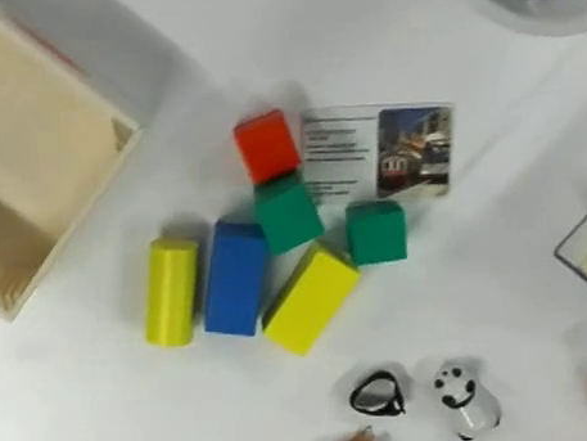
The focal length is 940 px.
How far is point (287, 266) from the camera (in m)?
0.567
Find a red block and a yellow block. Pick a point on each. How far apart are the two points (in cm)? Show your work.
Red block: at (267, 148), depth ≈ 51.4 cm
Yellow block: at (311, 300), depth ≈ 54.1 cm
Difference across the image ≈ 8.6 cm
Depth difference = 54.1 - 51.4 = 2.7 cm
Straight-line distance = √(difference across the image² + depth difference²) = √(8.6² + 2.7²) = 9.0 cm
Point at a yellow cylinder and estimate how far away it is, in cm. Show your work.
Position in the image: (171, 293)
Edge pixels: (168, 346), (174, 239)
Size in pixels = √((174 - 168)² + (346 - 239)²) = 107 px
True size ≈ 6.4 cm
Distance from the camera = focal length · true size / size in pixels = 940 · 6.4 / 107 = 56.2 cm
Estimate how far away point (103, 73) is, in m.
0.531
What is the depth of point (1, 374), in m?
0.601
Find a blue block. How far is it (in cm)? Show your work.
Position in the image: (236, 278)
Edge pixels: (229, 333), (243, 224)
Size in pixels = √((243 - 229)² + (333 - 224)²) = 110 px
True size ≈ 6.4 cm
Distance from the camera = focal length · true size / size in pixels = 940 · 6.4 / 110 = 54.7 cm
